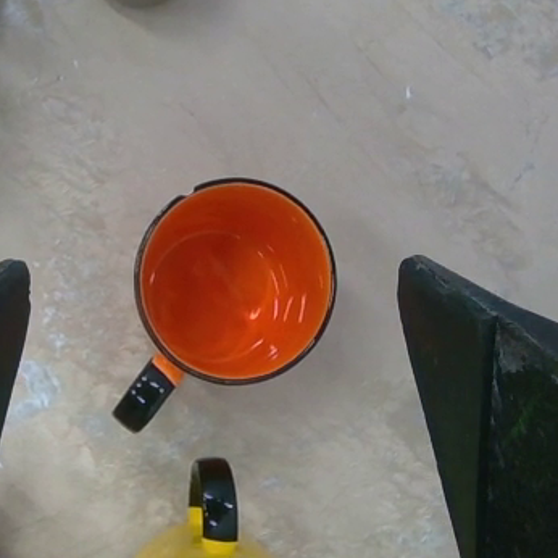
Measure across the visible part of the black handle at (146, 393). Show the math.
Real size ≈ 2.8 cm
Edges: (122, 425), (163, 373)
Size in pixels = √((163 - 122)² + (425 - 373)²) = 66 px
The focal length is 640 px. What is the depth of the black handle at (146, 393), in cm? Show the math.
Depth = focal length × real size / size in pixels = 640 × 2.8 / 66 = 27.2 cm
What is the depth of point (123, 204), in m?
0.36
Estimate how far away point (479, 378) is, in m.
0.10
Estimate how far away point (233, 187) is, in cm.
28.1
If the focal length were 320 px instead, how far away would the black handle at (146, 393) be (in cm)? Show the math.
Depth = focal length × real size / size in pixels = 320 × 2.8 / 66 = 13.6 cm
